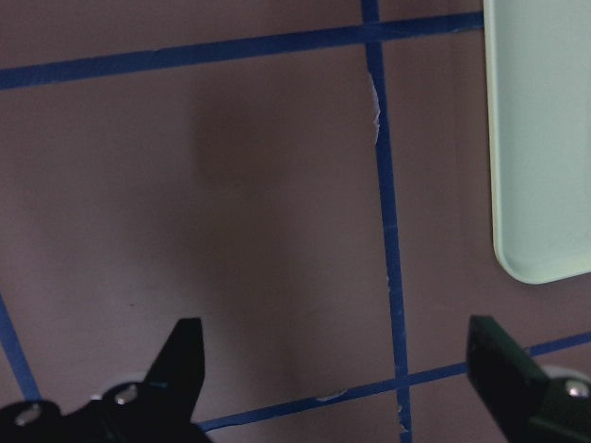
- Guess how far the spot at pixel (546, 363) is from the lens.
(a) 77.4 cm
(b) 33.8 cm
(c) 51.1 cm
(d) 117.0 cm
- (b) 33.8 cm
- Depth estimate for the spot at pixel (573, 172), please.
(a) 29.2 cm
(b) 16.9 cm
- (a) 29.2 cm
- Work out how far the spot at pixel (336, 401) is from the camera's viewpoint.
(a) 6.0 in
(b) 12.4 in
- (b) 12.4 in
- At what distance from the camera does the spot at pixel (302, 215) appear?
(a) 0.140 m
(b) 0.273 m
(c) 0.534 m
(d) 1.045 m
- (b) 0.273 m
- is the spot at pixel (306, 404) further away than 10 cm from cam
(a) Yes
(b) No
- (a) Yes
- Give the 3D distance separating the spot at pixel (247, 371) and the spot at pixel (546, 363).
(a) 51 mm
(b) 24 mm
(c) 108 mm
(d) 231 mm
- (d) 231 mm
